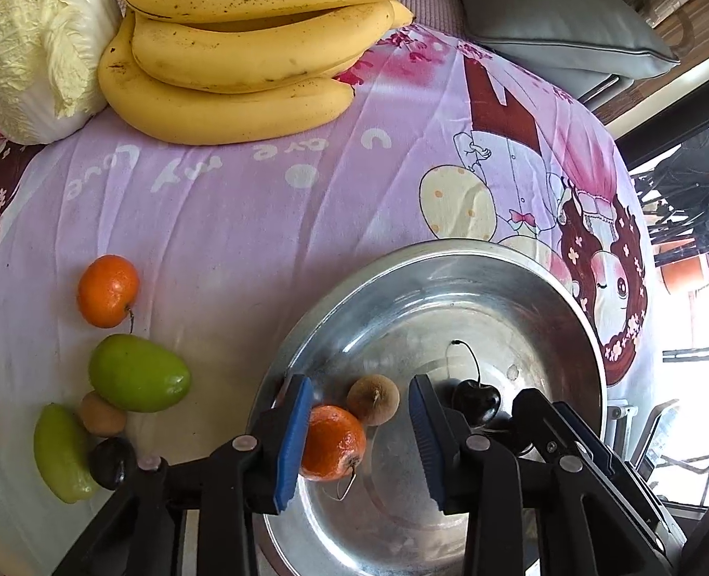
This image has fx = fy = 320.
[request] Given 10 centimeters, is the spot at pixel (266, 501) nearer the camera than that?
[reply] yes
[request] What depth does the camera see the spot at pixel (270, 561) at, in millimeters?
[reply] 102 millimeters
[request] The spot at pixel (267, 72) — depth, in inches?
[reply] 5.2 inches
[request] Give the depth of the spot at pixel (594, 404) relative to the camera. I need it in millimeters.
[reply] 165 millimeters
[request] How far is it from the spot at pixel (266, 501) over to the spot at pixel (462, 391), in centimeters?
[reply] 13.4 centimeters
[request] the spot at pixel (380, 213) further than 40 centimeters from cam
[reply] no
